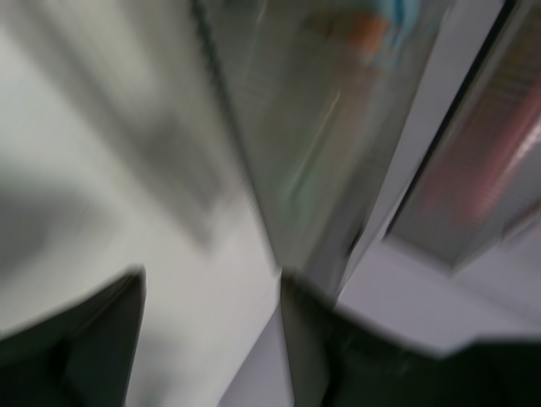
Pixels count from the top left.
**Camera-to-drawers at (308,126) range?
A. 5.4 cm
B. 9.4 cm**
B

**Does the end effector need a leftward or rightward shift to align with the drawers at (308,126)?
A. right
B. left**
A

